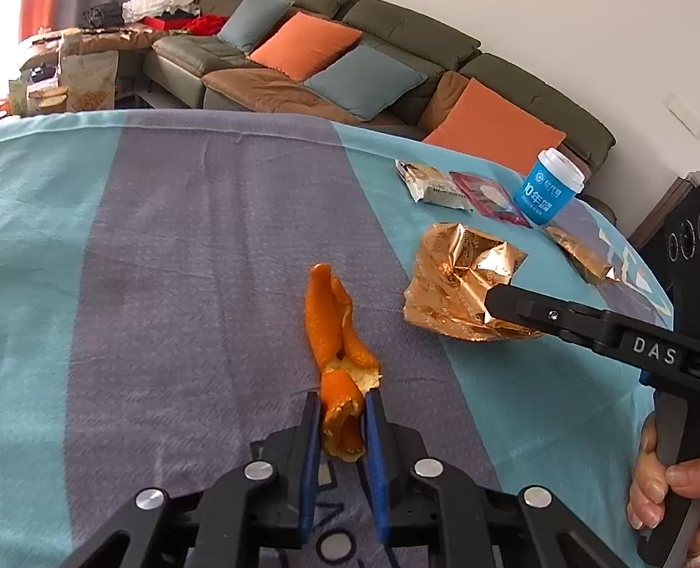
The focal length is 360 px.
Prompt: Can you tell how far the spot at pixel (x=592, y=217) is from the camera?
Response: ~462 millimetres.

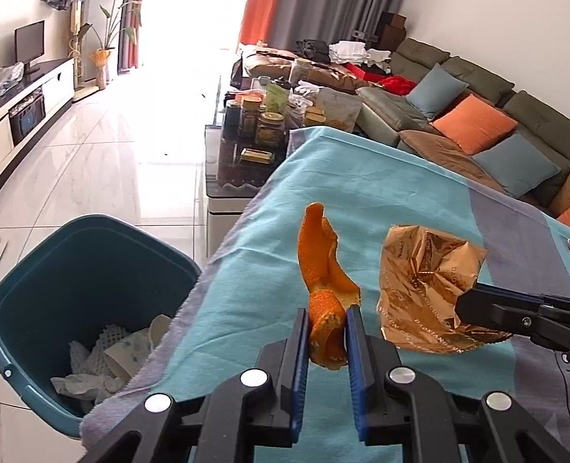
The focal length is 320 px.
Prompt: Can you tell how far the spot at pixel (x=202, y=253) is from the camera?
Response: ~1198 millimetres.

